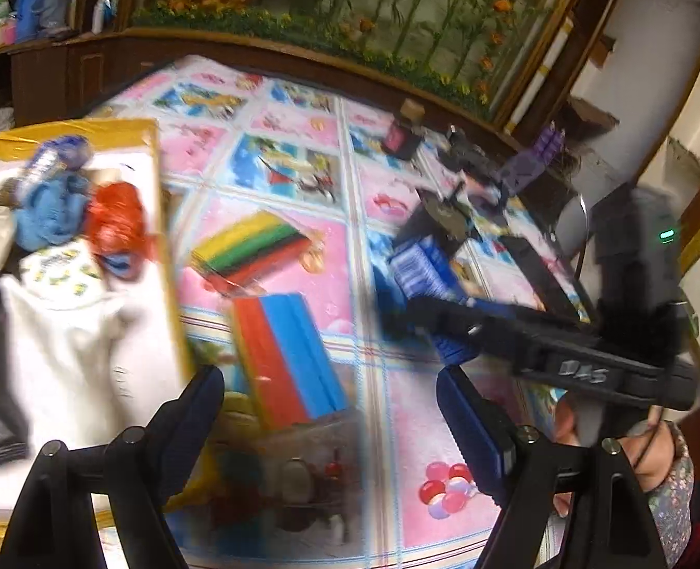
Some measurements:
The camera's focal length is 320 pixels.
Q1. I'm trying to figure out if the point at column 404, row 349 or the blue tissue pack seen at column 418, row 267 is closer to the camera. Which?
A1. the blue tissue pack seen at column 418, row 267

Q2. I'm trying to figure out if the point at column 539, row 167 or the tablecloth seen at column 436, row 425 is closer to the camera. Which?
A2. the tablecloth seen at column 436, row 425

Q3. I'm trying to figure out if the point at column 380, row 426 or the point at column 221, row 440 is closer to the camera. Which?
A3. the point at column 221, row 440

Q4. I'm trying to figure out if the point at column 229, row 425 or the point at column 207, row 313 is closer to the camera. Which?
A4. the point at column 229, row 425

